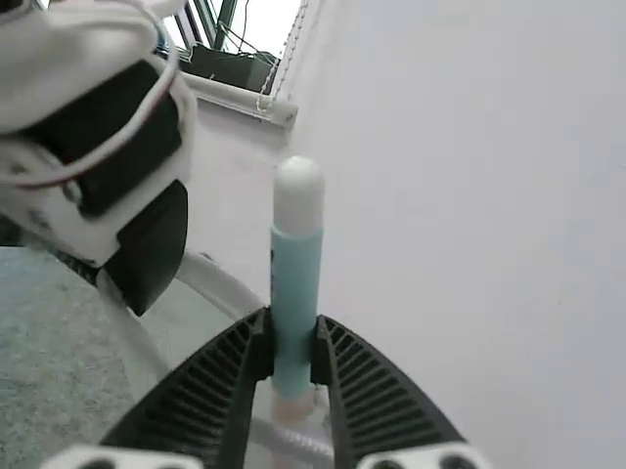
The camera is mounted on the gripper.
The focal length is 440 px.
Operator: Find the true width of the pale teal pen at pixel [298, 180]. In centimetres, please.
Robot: approximately 1.2 centimetres
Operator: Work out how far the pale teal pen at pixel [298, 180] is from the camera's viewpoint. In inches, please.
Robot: approximately 4.1 inches
